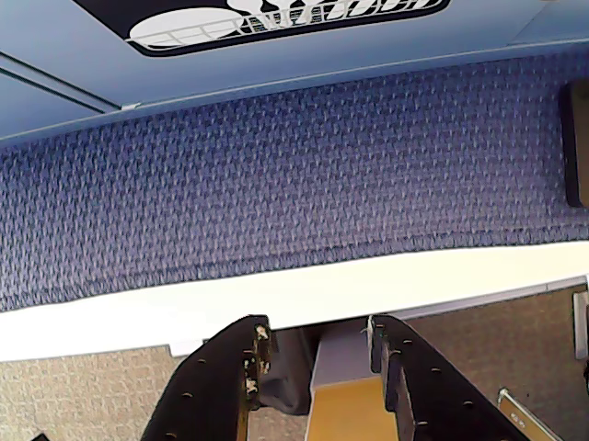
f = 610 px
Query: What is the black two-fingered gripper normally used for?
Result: Grasping and holding objects
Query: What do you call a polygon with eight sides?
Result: An octagon
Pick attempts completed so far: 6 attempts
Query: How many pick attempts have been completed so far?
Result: 6 attempts
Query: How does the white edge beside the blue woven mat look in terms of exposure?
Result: Very bright and overexposed
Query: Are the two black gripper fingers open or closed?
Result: Open
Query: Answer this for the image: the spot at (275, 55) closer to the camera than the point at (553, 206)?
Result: Yes.
